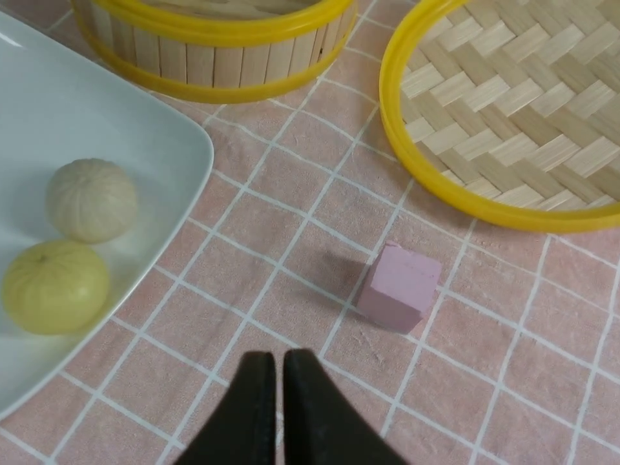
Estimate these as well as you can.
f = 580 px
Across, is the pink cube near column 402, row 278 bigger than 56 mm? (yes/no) no
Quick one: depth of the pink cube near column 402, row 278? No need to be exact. Estimated at 33 cm.
